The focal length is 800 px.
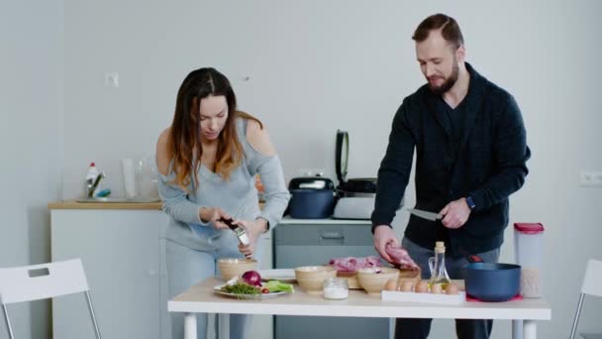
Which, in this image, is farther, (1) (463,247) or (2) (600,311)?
(2) (600,311)

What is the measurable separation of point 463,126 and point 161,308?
6.56ft

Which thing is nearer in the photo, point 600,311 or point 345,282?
point 345,282

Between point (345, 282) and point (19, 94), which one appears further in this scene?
point (19, 94)

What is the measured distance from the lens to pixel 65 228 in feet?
13.1

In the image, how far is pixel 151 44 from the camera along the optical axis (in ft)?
14.3

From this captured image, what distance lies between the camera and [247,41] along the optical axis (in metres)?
4.28

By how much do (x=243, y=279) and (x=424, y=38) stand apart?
0.93 m

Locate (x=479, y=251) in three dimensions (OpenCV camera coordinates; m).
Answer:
(0.56, 0.26, 2.54)

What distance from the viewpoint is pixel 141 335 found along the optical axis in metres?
3.93

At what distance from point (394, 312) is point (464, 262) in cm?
60

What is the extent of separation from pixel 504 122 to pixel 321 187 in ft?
4.93

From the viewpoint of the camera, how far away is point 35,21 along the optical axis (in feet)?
13.6

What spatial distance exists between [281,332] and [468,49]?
1.71 metres

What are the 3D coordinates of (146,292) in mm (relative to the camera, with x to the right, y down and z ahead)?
(-759, 604, 3941)

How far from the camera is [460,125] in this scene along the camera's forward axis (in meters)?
2.55

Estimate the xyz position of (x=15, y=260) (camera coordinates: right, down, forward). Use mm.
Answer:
(-1399, 444, 3941)

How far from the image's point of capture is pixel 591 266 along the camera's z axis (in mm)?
2516

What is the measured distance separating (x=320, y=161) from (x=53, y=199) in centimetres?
145

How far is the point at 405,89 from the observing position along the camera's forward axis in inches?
164

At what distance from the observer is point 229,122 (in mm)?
2707
